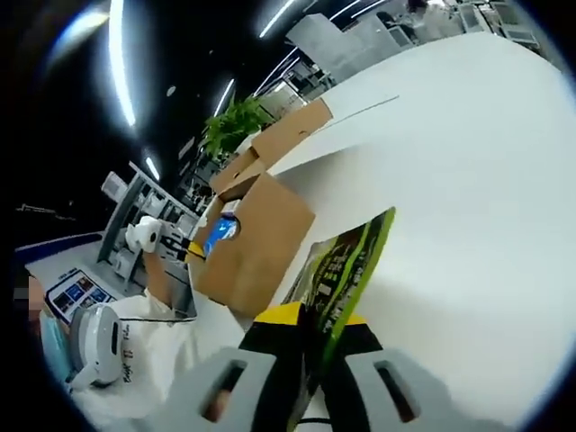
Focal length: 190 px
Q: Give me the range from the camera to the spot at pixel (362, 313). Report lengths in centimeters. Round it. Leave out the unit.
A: 15
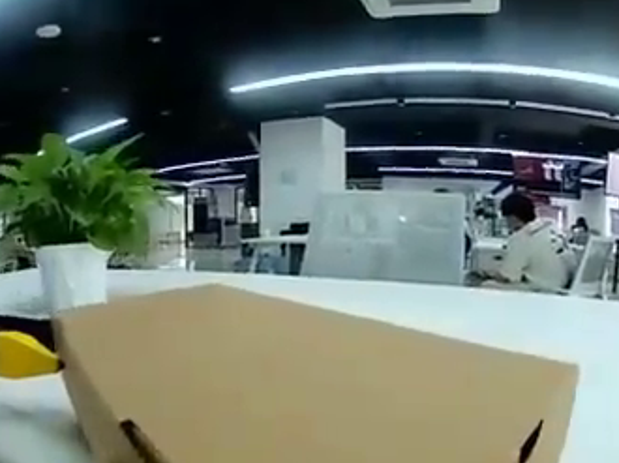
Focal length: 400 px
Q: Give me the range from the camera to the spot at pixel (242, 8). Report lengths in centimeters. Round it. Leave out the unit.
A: 273
